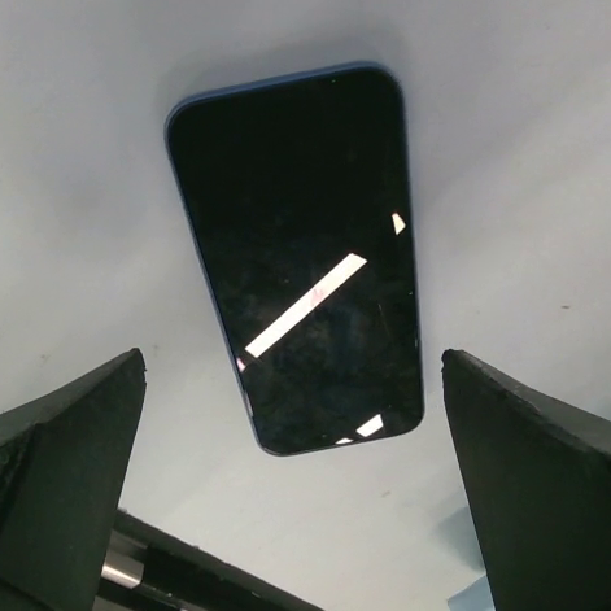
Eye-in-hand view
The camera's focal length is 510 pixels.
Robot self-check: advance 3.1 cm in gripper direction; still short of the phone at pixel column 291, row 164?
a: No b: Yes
b

